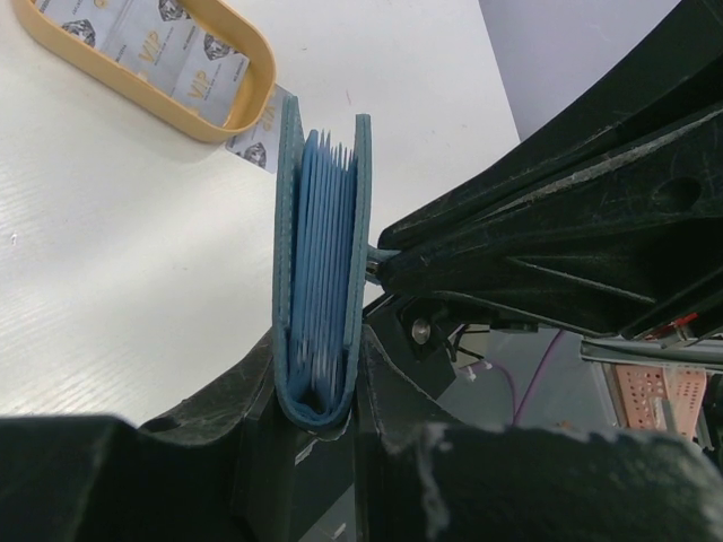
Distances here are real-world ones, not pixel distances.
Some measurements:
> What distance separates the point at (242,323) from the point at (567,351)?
~0.594 metres
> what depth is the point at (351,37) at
Roughly 0.538 metres.
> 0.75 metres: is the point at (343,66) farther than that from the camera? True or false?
false
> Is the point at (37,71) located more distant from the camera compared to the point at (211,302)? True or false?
false
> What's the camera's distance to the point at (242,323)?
It's about 0.439 metres away.
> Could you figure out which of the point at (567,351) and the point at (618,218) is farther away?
My answer is the point at (567,351).
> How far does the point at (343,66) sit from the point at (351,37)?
Around 0.037 metres.
